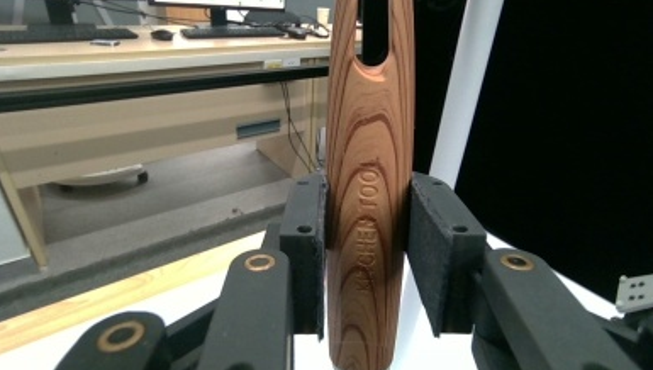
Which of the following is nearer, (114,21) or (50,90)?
(50,90)

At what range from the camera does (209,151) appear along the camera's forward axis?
2190 mm

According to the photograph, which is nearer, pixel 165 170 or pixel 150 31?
pixel 150 31

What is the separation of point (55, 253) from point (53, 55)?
2.430ft

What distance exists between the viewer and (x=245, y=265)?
6.9 cm

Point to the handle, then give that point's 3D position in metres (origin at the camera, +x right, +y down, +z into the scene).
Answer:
(368, 173), at (0.011, -0.003, 0.095)

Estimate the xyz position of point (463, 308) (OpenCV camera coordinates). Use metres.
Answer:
(0.030, 0.027, 0.079)

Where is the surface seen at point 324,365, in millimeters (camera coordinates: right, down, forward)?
(-2, 196, 398)

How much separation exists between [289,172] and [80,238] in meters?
0.984

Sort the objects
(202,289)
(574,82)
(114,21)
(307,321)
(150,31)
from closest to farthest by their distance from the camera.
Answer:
1. (307,321)
2. (202,289)
3. (574,82)
4. (150,31)
5. (114,21)

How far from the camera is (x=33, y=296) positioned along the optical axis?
1.220 m

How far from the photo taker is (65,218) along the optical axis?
158.1cm

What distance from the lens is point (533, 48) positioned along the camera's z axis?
40.70 inches

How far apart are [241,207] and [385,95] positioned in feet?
5.527

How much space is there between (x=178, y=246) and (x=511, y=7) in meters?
1.415

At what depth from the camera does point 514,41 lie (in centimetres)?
107.1

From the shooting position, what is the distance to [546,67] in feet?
3.345

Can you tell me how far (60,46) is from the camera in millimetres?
1190
